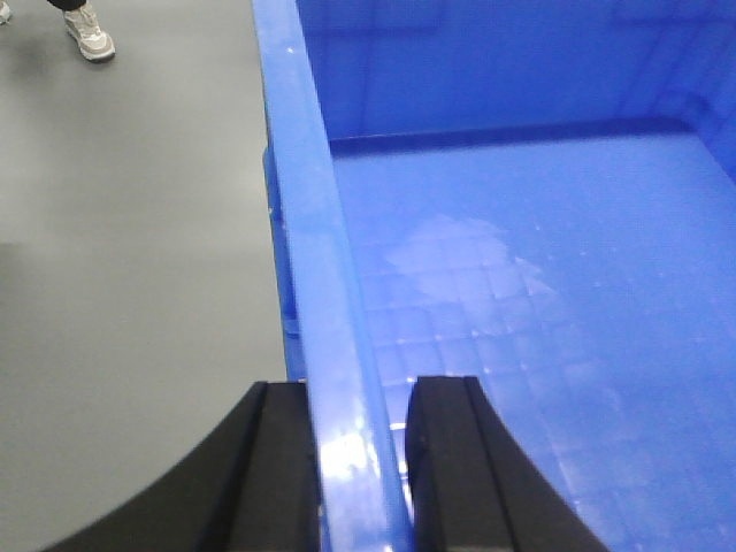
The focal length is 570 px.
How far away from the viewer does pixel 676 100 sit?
66.1cm

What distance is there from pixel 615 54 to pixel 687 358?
30.7cm

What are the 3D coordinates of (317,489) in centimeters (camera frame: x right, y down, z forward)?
(-0.6, 4.5, 10.5)

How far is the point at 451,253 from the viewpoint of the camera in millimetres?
364

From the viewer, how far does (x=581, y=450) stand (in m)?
0.26

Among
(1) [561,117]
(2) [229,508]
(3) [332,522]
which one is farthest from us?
(1) [561,117]

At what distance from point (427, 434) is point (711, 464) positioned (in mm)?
237

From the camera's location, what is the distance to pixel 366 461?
114mm

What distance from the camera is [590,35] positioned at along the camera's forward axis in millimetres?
463

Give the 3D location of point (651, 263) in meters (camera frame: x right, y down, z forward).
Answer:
(0.220, 0.010, 0.407)

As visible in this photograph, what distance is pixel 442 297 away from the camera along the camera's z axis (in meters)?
0.34

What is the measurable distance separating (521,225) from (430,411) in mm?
348

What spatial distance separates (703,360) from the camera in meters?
0.33

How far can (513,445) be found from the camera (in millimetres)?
90

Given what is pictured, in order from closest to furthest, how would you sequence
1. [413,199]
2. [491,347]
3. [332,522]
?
[332,522] → [491,347] → [413,199]

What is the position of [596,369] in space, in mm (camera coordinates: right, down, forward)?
(133, 65, 302)

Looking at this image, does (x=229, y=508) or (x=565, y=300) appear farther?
(x=565, y=300)

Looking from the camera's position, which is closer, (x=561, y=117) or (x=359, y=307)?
(x=359, y=307)

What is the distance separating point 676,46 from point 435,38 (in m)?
0.26

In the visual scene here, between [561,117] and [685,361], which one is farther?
[561,117]

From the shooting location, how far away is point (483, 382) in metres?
0.30

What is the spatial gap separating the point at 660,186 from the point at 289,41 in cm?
45.5

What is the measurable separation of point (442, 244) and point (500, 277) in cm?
4.4
